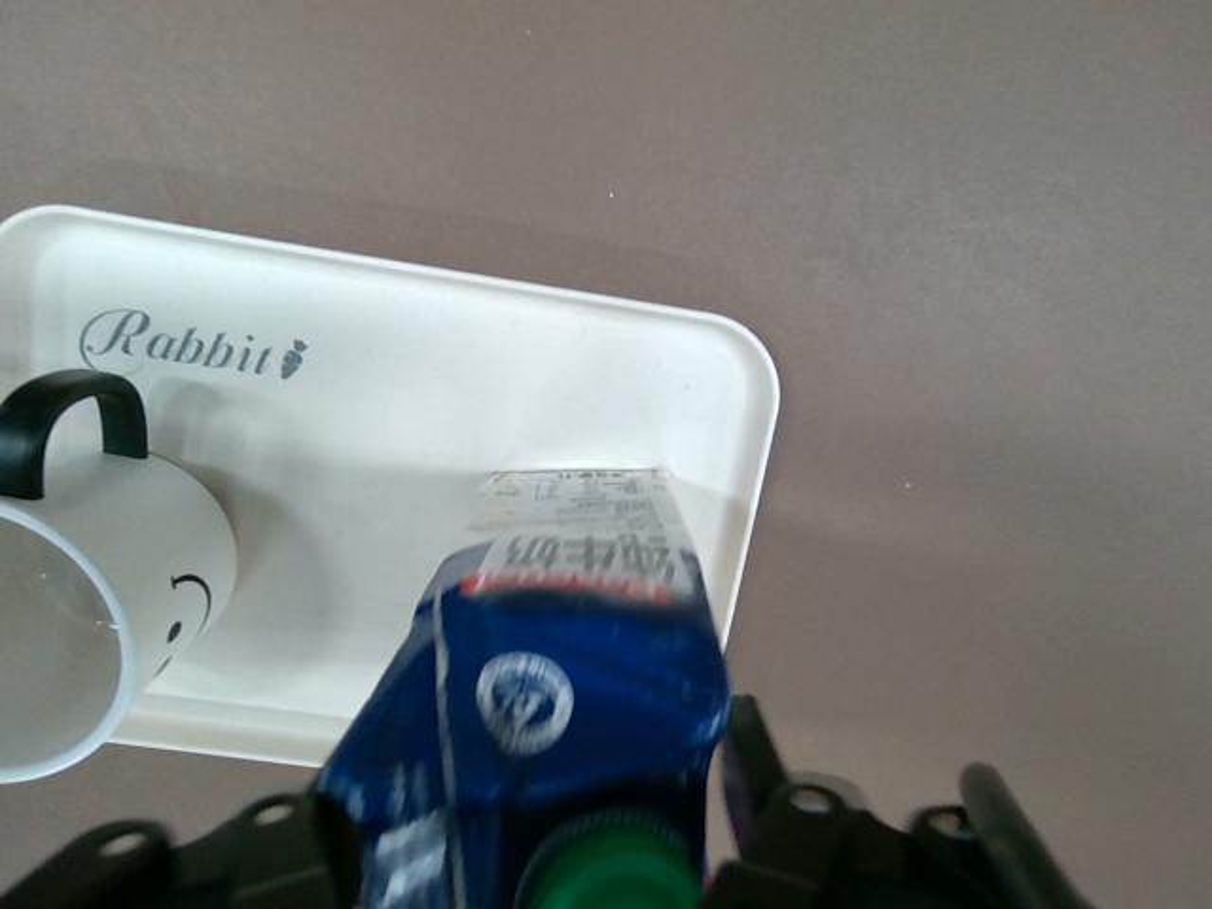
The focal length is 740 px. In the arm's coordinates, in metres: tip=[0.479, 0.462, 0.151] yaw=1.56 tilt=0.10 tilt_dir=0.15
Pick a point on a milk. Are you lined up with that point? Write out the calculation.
Milk: pixel (550, 701)
Where the gripper would land: (575, 520)
Offset right in the image ≈ 0.000 m
Offset up in the image ≈ 0.025 m (measured in the arm's xy plane; from this camera angle, the point appears below the landing spot)
Image right, in the arm's axes = (cos(yaw), sin(yaw)) = (cos(1.56), sin(1.56)) = (0.011, 1.000)
Image up, in the arm's axes = (-sin(yaw), cos(yaw)) = (-1.000, 0.011)
Move = offset right × image right + offset up × image up = 0.000 × (0.011, 1.000) + 0.025 × (-1.000, 0.011) = (-0.025, 0.000) m
New position = tip + move = (0.479, 0.462) + (-0.025, 0.000) = (0.454, 0.462) m
Length of the move = √((-0.025)² + 0.000²) = 0.025 m
Lined up (within 0.02 m)? 0.025 ≥ 0.02, so no
